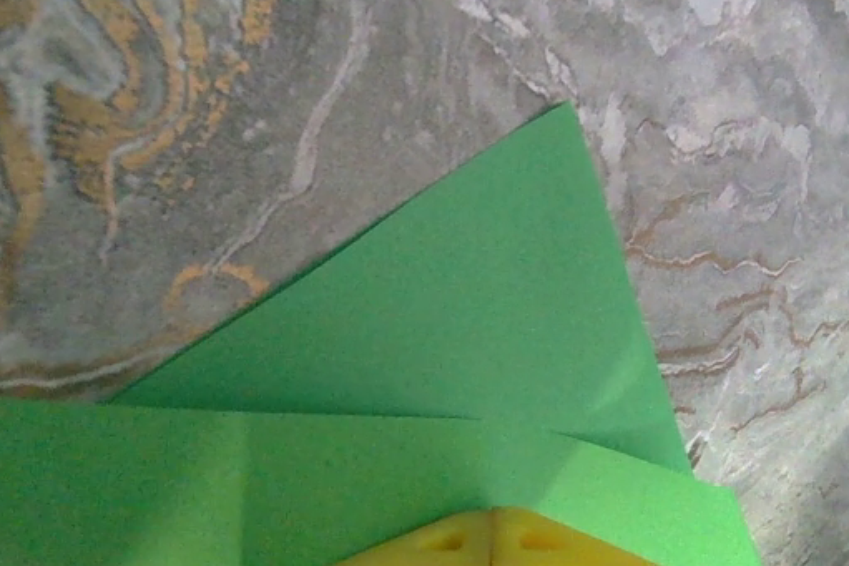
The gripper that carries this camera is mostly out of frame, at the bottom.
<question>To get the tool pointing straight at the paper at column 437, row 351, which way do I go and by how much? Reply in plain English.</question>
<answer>6mm left and 32mm up in the tool frame.</answer>
